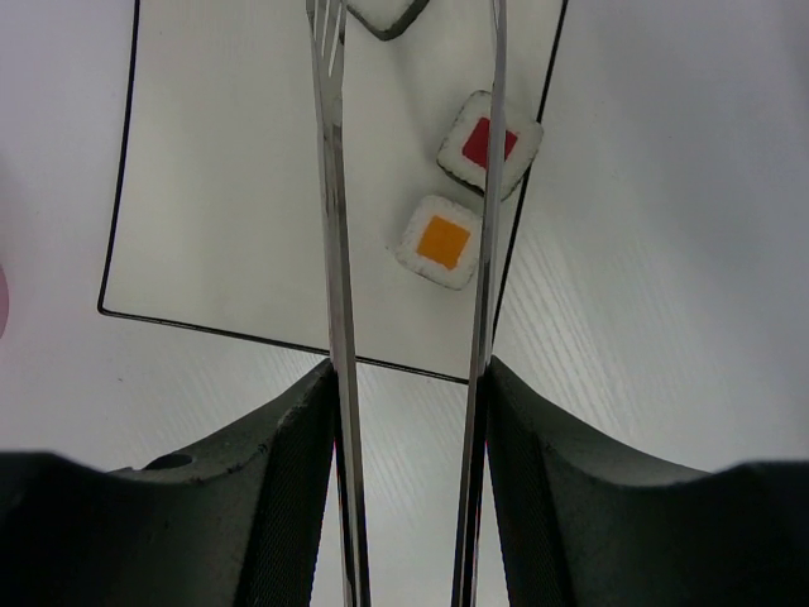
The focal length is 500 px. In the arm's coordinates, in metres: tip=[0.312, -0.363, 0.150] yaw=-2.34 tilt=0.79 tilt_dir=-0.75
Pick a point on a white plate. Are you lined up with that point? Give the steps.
White plate: pixel (218, 245)
Spot straight below the gripper: (412, 318)
Offset right in the image ≈ -0.108 m
Offset up in the image ≈ 0.041 m
Image right, in the arm's axes = (cos(yaw), sin(yaw)) = (cos(-2.34), sin(-2.34)) = (-0.696, -0.718)
Image up, in the arm's axes = (-sin(yaw), cos(yaw)) = (0.718, -0.696)
Move = offset right · image right + offset up · image up = -0.108 · (-0.696, -0.718) + 0.041 · (0.718, -0.696) = (0.105, 0.049) m
New position = tip + move = (0.312, -0.363) + (0.105, 0.049) = (0.417, -0.314) m
Distance to move = √(0.105² + 0.049²) = 0.116 m
Lined up (within 0.02 m)? 0.116 ≥ 0.02, so no
